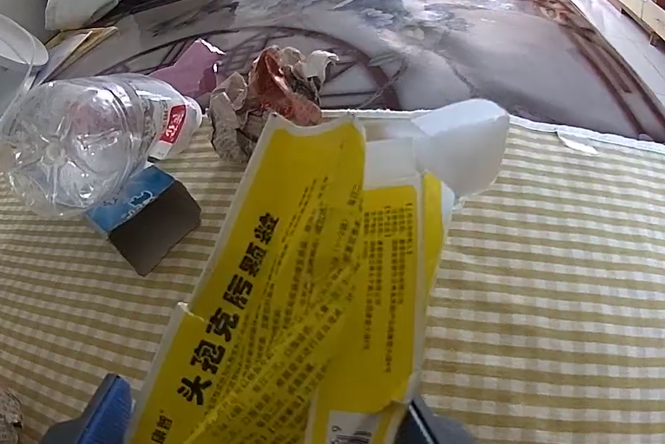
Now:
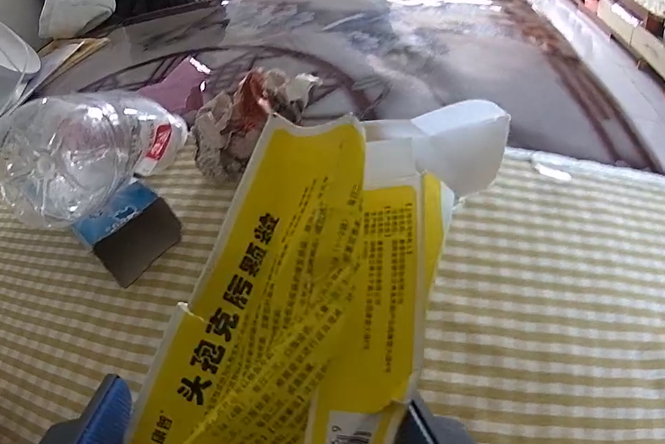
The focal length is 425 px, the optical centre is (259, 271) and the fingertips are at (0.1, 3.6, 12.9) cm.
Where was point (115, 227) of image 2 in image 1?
[131, 213]
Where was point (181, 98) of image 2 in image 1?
[194, 80]
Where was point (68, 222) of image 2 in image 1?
[81, 209]
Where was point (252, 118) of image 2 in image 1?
[269, 96]
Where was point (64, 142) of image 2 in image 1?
[73, 127]
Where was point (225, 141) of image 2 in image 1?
[241, 121]
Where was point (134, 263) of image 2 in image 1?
[152, 250]
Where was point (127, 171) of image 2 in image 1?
[141, 155]
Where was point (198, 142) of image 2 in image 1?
[214, 123]
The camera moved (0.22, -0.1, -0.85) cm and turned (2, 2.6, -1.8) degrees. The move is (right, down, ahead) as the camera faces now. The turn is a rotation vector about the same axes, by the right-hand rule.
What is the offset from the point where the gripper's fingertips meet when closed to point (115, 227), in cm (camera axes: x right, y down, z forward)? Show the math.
Match in image 1: (131, 213)
Lens distortion: small
Corrected for the turn = (131, 213) rotated by (-2, -2.6, 1.8) degrees = (112, 223)
Disparity in y = 223 - 227 = -4 px, too small to triangulate
Estimated depth ≈ 22.1 cm
Right of the camera ≈ -7.8 cm
Down from the camera ≈ -2.4 cm
Offset = (right, down, depth) - fingertips = (-7.8, -2.4, 22.1) - (0.1, 3.6, 12.9) = (-7.9, -6.0, 9.2) cm
Between the fingers? no
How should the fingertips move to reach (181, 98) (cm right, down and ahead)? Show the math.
Match in image 1: (194, 80)
Lens distortion: too large to triangulate
Estimated depth ≈ 32.0 cm
Right of the camera ≈ -6.3 cm
Down from the camera ≈ -14.0 cm
Offset = (right, down, depth) - fingertips = (-6.3, -14.0, 32.0) - (0.1, 3.6, 12.9) = (-6.4, -17.6, 19.1) cm
Between the fingers? no
